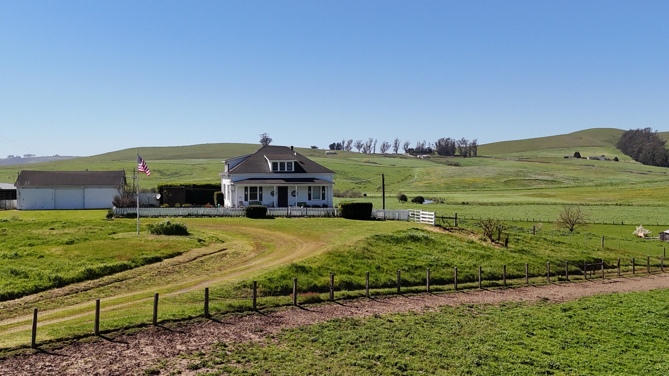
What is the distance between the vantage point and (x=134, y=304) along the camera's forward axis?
19734 millimetres

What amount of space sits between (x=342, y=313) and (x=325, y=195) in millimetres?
35507

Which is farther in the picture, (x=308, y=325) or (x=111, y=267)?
(x=111, y=267)

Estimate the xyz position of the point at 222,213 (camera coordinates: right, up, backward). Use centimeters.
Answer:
(-1094, -251, -4838)

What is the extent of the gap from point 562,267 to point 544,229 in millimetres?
20515

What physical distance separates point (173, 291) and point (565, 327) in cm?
1633

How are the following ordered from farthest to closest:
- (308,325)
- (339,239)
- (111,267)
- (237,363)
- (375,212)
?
(375,212) > (339,239) > (111,267) > (308,325) > (237,363)

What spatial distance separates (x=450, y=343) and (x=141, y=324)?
10.6m

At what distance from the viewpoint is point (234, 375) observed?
43.9 feet

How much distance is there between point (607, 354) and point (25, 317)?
66.8 feet

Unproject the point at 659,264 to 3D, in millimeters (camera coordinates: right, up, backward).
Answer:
(23789, -5586, -36219)

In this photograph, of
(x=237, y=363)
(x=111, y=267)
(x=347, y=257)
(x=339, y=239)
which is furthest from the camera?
(x=339, y=239)

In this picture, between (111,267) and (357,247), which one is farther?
(357,247)

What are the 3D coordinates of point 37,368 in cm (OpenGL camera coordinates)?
(-797, -486, -1327)

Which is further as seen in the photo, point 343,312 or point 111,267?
point 111,267

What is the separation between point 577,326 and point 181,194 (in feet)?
161

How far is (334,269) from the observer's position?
26375 millimetres

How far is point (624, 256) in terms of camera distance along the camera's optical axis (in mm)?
37375

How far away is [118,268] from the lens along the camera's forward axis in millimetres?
24203

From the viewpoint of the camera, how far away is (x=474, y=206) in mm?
78875

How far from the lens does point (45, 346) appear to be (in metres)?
14.6

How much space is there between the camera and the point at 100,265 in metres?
24.0

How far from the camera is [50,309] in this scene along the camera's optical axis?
18.8m
